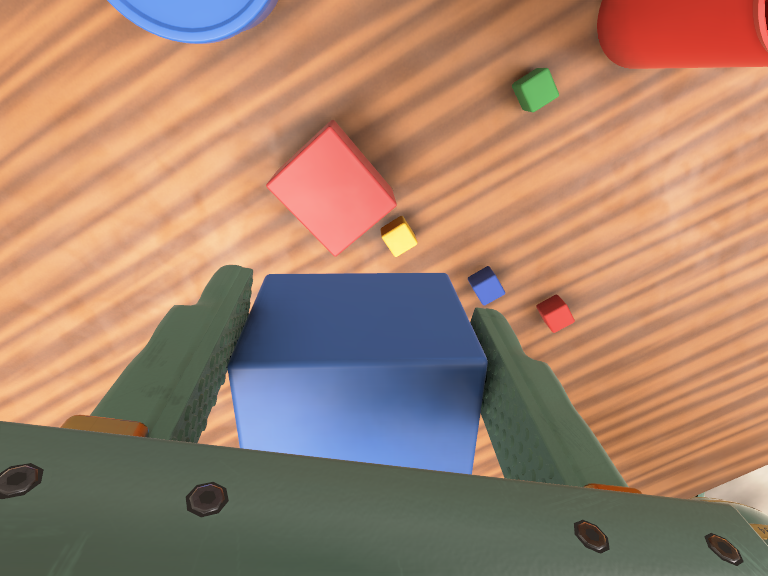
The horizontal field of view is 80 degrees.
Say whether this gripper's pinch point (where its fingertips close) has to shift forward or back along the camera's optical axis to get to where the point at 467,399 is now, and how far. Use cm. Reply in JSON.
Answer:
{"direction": "back", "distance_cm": 2.5}

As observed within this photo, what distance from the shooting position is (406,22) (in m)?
0.314

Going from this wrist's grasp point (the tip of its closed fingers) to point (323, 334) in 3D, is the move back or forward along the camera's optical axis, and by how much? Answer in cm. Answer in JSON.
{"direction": "back", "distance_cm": 2.0}

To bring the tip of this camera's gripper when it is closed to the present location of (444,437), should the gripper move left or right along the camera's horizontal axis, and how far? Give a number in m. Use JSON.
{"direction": "right", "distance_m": 0.025}

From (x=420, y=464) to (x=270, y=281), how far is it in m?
0.081

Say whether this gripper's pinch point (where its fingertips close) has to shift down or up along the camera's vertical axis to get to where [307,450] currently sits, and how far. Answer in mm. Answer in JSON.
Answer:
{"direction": "down", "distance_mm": 39}

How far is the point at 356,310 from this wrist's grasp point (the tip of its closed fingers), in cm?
0.7

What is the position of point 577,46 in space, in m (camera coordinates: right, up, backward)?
(0.139, 0.174, -0.327)

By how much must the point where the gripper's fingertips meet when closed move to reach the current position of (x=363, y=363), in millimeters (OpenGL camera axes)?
(2, -11, 32)

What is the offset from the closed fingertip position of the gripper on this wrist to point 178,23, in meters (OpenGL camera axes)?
(-0.101, 0.147, -0.086)

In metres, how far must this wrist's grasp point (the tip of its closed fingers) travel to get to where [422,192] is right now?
0.233

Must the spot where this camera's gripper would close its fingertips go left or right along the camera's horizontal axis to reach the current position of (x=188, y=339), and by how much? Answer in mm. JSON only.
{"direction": "left", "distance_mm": 36}

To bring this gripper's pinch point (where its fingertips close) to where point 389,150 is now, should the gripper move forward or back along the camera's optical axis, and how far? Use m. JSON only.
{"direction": "forward", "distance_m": 0.198}

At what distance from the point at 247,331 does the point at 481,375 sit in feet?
0.223

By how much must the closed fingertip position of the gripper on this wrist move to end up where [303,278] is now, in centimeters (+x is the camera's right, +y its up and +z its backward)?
(-2.2, 1.2, -1.5)

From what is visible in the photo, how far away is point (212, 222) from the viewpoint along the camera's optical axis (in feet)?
1.201

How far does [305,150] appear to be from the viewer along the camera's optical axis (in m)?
0.299

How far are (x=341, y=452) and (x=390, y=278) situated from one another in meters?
0.064

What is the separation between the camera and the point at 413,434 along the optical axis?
0.132 metres

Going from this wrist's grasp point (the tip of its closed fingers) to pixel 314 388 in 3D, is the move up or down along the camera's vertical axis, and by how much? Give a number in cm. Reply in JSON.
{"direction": "down", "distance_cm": 1.8}
